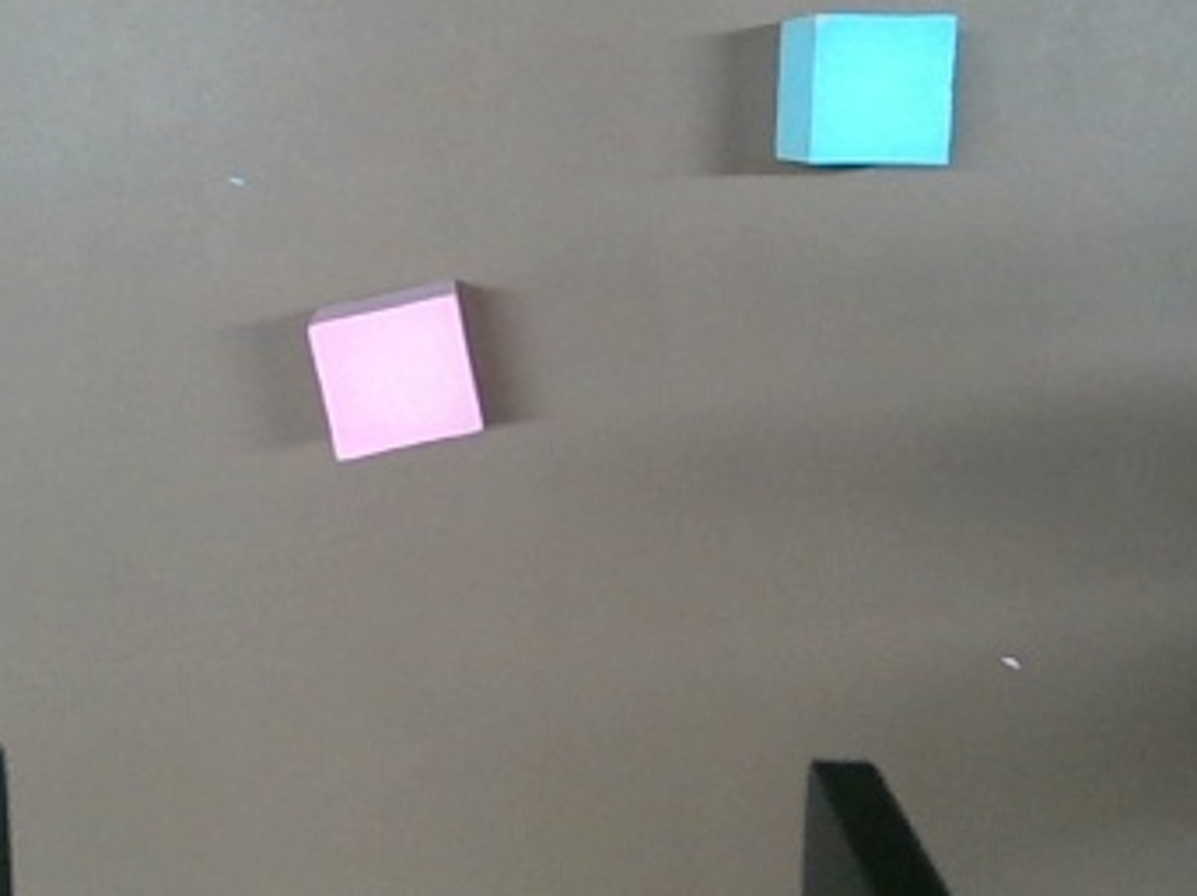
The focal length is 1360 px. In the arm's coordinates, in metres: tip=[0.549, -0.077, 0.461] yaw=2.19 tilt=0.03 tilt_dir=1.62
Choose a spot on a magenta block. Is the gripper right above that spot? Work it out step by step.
Magenta block: at (393, 362)
Spot straight below the gripper: (444, 362)
Error right in the picture ≈ -0.021 m
Error up in the picture ≈ 0.001 m
Picture right, in the arm's axes = (cos(yaw), sin(yaw)) = (cos(2.19), sin(2.19)) = (-0.580, 0.814)
Picture up, in the arm's axes = (-sin(yaw), cos(yaw)) = (-0.814, -0.580)
Move = error right × picture right + error up × picture up = -0.021 × (-0.580, 0.814) + 0.001 × (-0.814, -0.580) = (0.011, -0.018) m
Goal = tip + move = (0.549, -0.077) + (0.011, -0.018) = (0.560, -0.095) m
Distance to move = √(0.011² + (-0.018)²) = 0.021 m
Lined up (within 0.02 m)? 0.021 ≥ 0.02, so no
